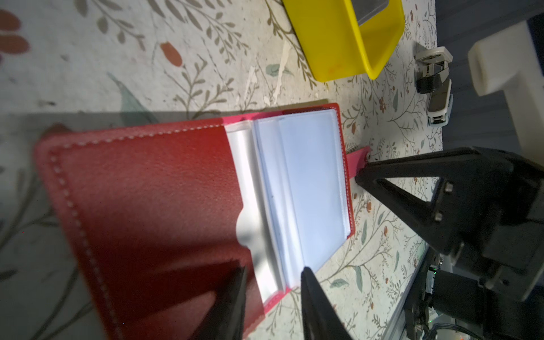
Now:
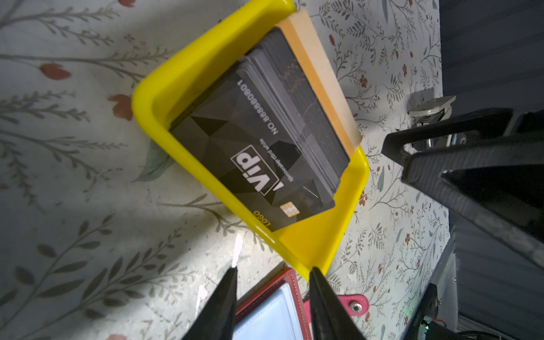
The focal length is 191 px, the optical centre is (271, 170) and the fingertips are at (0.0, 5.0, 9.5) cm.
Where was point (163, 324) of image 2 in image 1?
[216, 76]
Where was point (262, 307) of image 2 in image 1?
[308, 113]
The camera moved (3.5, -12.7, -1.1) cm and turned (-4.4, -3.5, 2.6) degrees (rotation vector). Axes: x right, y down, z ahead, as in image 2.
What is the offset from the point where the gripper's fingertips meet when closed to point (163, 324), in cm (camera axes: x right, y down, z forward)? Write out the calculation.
Match in image 1: (216, 76)
Lens distortion: small
Corrected for the turn = (216, 76) rotated by (4.4, 3.5, -2.6) degrees = (222, 61)
Parallax in y = 61 - 324 = -263 px
Pixels from centre = 61 - 170 = -109 px
Depth = (focal length × move down - pixels from centre × move ahead) / parallax = (191 × (-12.7) - (-109) × (-1.1)) / (-263) = (-2425.7 - 119.9) / (-263) = -2545.6 / (-263) = 9.7 cm
Right of the camera ≈ -5.5 cm
Down from the camera ≈ 7.4 cm
Offset = (right, down, depth) - fingertips = (-5.5, 7.4, 9.7) - (0.0, 5.0, 9.5) = (-5.5, 2.4, 0.2) cm
Is that point where the fingertips would close? no
